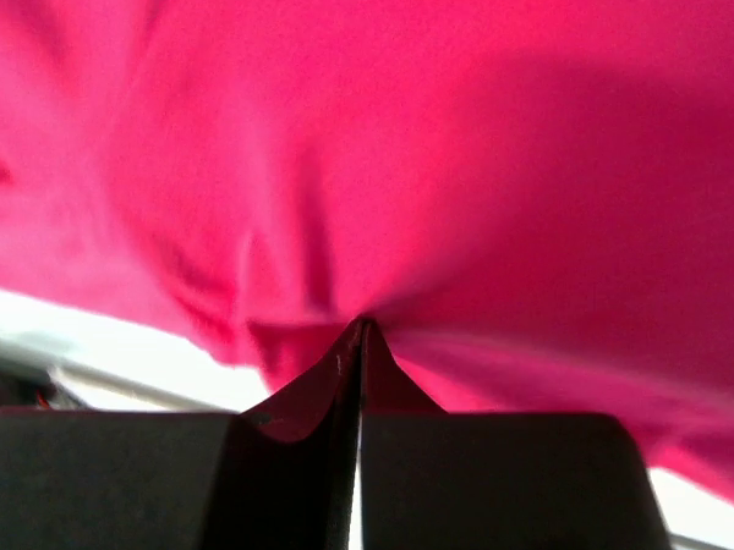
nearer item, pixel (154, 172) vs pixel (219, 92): pixel (219, 92)
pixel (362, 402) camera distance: 8.7 cm
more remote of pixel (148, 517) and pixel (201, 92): pixel (201, 92)
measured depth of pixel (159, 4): 10.4 cm
